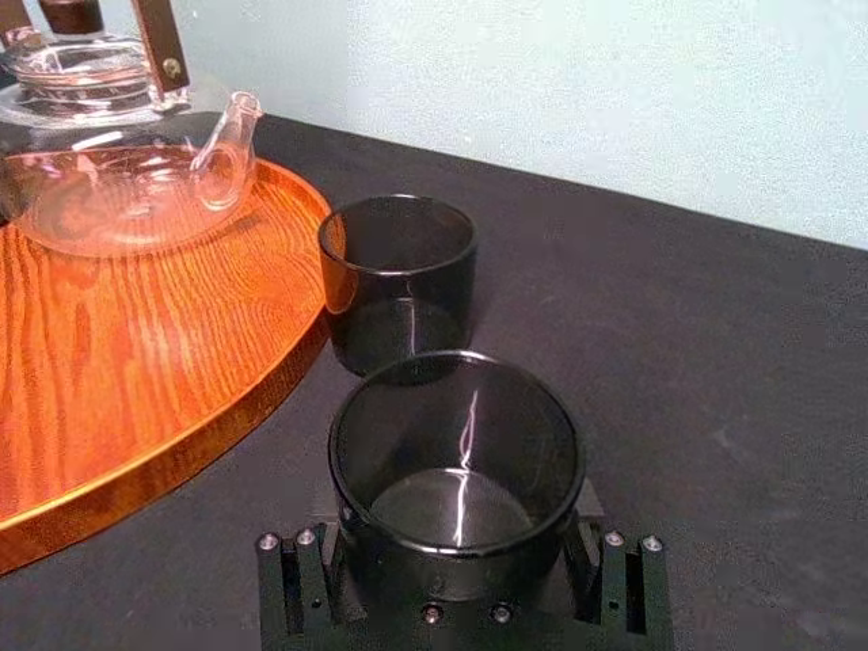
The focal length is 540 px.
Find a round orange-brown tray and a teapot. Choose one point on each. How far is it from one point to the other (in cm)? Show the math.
Round orange-brown tray: pixel (143, 362), depth ≈ 23.4 cm
Teapot: pixel (128, 159), depth ≈ 26.6 cm
Difference across the image ≈ 10.4 cm
Depth difference = 26.6 − 23.4 = 3.2 cm
Straight-line distance = √(difference across the image² + depth difference²) = √(10.4² + 3.2²) = 10.9 cm
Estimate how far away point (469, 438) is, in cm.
18.6
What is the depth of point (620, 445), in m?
0.207
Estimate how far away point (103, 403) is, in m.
0.215
